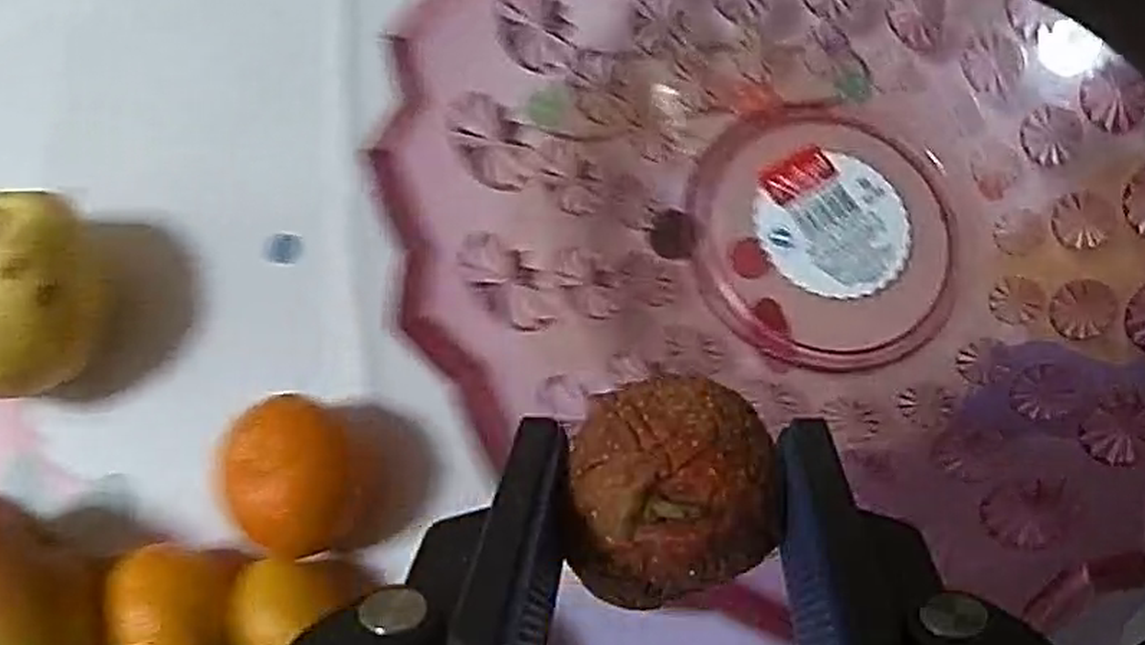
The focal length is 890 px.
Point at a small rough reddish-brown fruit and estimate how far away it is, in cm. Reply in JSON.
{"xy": [672, 506], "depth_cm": 10.4}
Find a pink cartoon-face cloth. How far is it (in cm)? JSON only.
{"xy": [118, 56], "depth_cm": 30.1}
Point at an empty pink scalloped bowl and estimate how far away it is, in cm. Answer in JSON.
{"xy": [607, 114], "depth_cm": 29.2}
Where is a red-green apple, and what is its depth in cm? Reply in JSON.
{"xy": [3, 611], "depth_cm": 16.5}
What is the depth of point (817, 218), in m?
0.300
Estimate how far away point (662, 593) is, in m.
0.106
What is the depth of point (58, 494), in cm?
23.1
